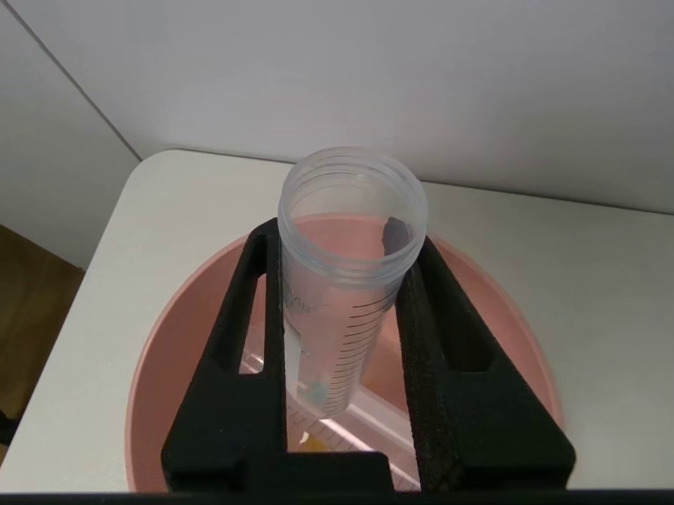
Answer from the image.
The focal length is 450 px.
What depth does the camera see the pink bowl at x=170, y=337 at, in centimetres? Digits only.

17.8

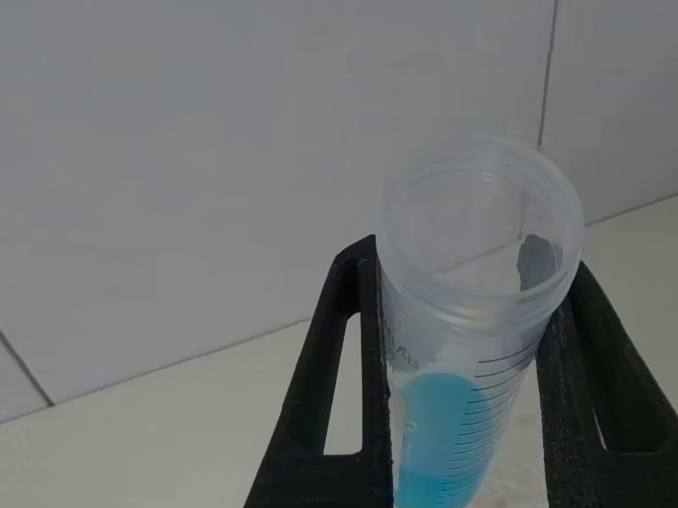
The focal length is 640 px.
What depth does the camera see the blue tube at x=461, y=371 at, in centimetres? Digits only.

10.9

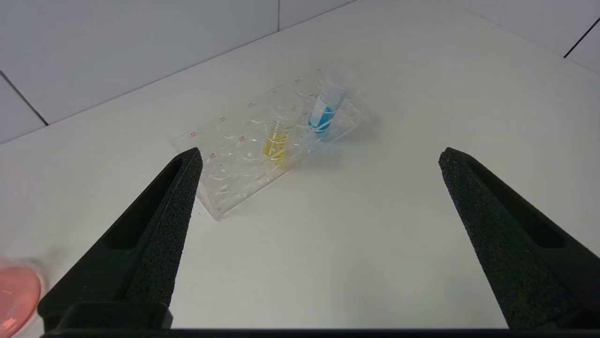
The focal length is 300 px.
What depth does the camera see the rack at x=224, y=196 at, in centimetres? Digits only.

34.5

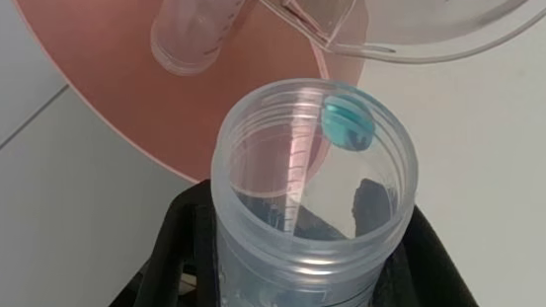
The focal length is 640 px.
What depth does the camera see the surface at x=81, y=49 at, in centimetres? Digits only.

28.4

